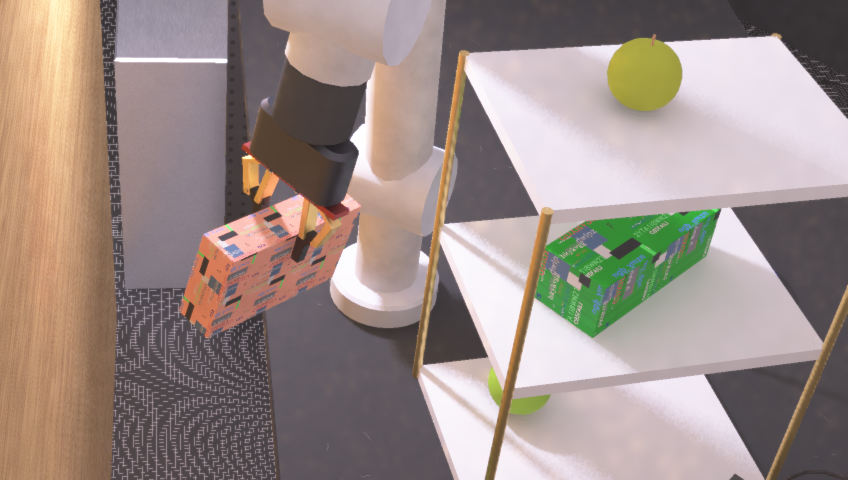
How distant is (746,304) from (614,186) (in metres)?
0.298

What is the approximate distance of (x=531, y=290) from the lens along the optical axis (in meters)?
1.124

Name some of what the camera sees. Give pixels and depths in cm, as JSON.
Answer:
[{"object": "box", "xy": [258, 265], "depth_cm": 118.4}]

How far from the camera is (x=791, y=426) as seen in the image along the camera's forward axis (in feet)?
4.474

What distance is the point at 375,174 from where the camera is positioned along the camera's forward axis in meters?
1.463

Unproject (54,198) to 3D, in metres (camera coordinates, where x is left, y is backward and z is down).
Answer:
(0.368, -1.328, -0.041)

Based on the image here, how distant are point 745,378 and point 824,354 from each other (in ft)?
0.929

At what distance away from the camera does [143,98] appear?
7.981ft

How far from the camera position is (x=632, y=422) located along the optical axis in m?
1.479

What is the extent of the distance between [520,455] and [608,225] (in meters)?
0.284

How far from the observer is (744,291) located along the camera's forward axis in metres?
1.348

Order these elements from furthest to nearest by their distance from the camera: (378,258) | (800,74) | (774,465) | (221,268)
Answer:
(378,258), (774,465), (800,74), (221,268)

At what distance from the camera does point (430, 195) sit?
4.787 feet

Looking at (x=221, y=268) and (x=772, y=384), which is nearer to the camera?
(x=221, y=268)

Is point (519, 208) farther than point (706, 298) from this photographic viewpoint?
Yes

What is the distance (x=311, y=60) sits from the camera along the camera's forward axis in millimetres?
1080

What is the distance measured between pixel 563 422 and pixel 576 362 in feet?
0.789

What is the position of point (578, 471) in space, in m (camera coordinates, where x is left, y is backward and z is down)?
(-0.164, -1.416, 0.246)
